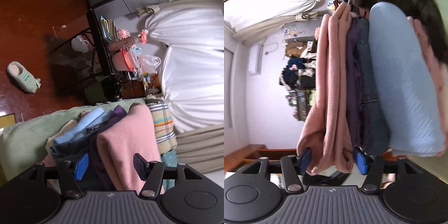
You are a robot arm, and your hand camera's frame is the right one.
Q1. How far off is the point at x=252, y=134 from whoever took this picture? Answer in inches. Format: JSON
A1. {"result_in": 99.5}

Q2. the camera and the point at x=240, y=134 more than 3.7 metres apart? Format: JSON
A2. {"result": false}

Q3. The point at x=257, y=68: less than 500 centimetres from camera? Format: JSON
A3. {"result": true}

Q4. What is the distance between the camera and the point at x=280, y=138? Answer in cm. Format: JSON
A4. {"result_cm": 258.8}

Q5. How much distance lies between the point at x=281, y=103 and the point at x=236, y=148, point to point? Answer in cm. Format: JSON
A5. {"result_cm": 143.7}

